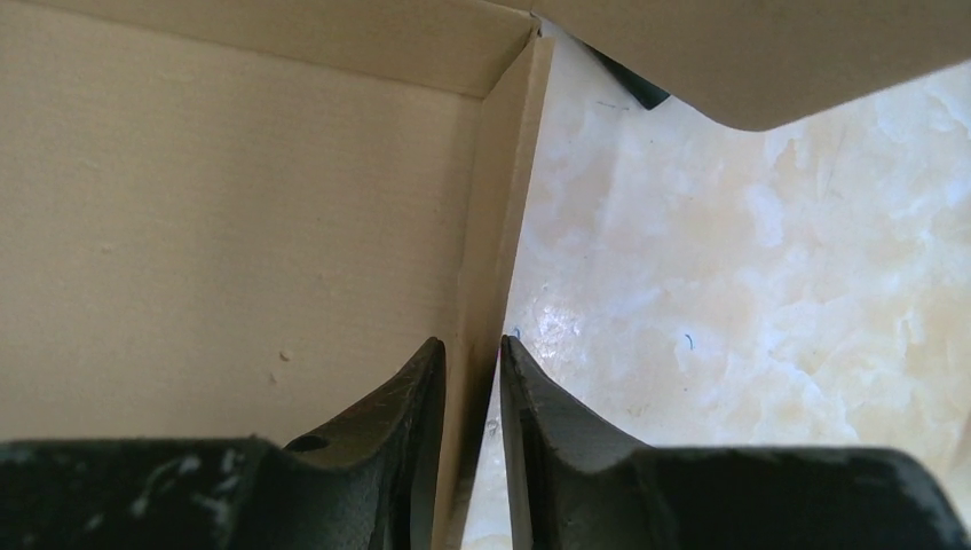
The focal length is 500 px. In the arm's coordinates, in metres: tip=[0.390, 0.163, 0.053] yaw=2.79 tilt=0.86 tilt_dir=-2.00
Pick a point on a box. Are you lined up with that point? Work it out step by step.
Box: at (268, 151)
Spot straight below the gripper: (472, 346)
Error right in the picture ≈ -0.068 m
Error up in the picture ≈ 0.064 m
Picture right, in the arm's axes = (cos(yaw), sin(yaw)) = (cos(2.79), sin(2.79)) = (-0.939, 0.344)
Picture up, in the arm's axes = (-sin(yaw), cos(yaw)) = (-0.344, -0.939)
Move = error right * picture right + error up * picture up = -0.068 * (-0.939, 0.344) + 0.064 * (-0.344, -0.939) = (0.042, -0.083) m
Goal = tip + move = (0.390, 0.163) + (0.042, -0.083) = (0.432, 0.080) m
Length of the move = sqrt(0.042^2 + (-0.083)^2) = 0.093 m
Lined up (within 0.02 m)? 0.093 >= 0.02, so no
